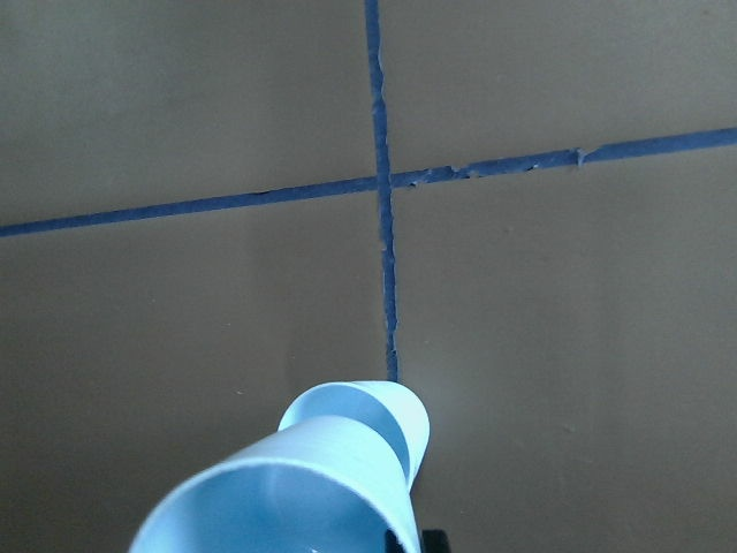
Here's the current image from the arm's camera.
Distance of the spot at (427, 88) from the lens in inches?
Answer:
About 14.2 inches.
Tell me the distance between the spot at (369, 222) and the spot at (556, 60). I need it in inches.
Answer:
About 6.2 inches.
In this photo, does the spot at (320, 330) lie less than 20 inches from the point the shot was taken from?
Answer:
Yes.
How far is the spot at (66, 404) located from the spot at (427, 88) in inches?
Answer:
About 15.3 inches.
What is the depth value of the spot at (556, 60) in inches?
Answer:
About 13.1 inches.
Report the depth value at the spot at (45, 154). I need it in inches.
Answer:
About 18.6 inches.
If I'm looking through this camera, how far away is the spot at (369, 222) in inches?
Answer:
About 14.5 inches.
